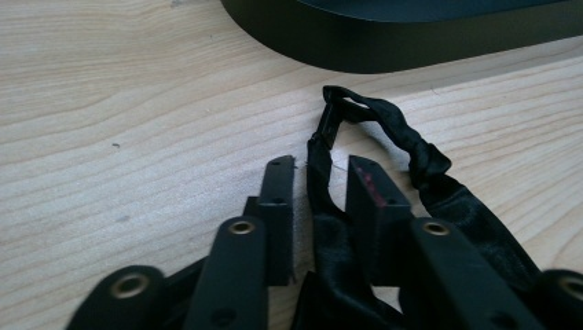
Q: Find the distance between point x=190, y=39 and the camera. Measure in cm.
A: Roughly 14.6 centimeters from the viewpoint.
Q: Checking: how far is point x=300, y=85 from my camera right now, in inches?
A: Roughly 5.5 inches from the viewpoint.
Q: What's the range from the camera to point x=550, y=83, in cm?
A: The camera is 15.9 centimeters from point x=550, y=83.
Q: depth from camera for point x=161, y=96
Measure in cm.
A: The camera is 12.9 centimeters from point x=161, y=96.
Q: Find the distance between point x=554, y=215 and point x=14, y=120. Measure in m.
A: Somewhere around 0.222 meters.
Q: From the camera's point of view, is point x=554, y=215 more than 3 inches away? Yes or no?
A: yes
